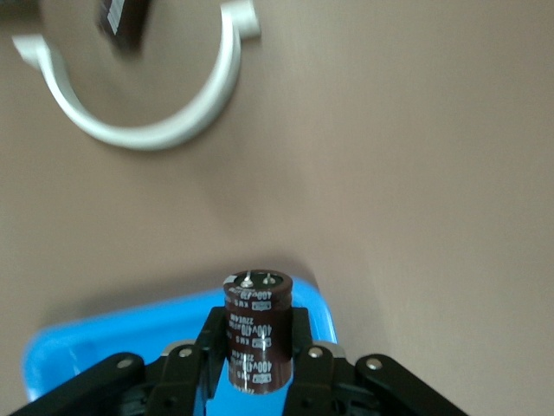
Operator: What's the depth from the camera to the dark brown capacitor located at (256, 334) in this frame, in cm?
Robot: 13.3
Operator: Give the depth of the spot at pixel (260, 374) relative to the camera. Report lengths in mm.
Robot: 135
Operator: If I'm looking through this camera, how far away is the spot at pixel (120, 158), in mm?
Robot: 295
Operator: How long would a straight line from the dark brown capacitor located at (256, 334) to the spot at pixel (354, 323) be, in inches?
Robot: 6.8
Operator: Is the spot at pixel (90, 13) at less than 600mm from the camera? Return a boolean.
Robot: True
